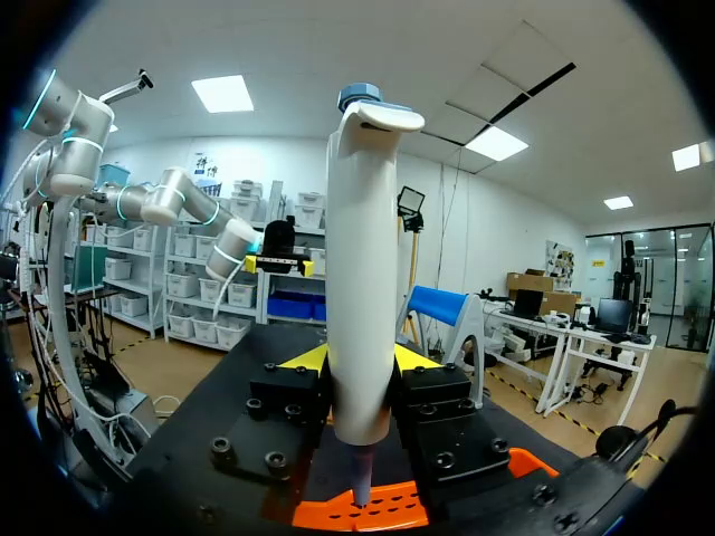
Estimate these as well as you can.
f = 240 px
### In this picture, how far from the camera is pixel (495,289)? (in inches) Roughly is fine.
124in

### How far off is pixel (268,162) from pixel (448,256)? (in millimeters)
2610mm

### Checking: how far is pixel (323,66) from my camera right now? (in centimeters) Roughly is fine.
142cm

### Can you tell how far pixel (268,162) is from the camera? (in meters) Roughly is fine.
2.57m

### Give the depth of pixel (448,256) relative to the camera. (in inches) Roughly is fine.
118in

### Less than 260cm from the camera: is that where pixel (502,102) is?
Yes

